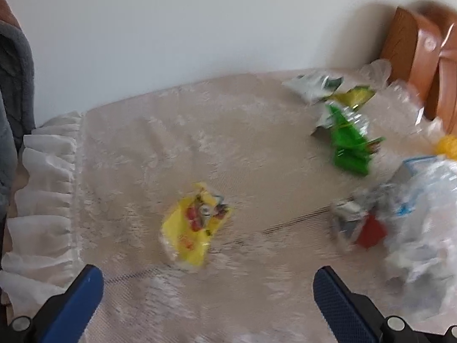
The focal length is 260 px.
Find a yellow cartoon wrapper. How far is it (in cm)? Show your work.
Position in the image: (190, 224)
Edges: (173, 260), (211, 190)
Apparent size = sqrt((211 - 173)**2 + (260 - 190)**2) = 80 px
True size ~ 7.0 cm
Depth = focal length * true size / apparent size = 260 * 7.0 / 80 = 22.8 cm
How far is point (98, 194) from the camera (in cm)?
27.7
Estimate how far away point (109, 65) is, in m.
0.342
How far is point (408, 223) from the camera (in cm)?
20.2
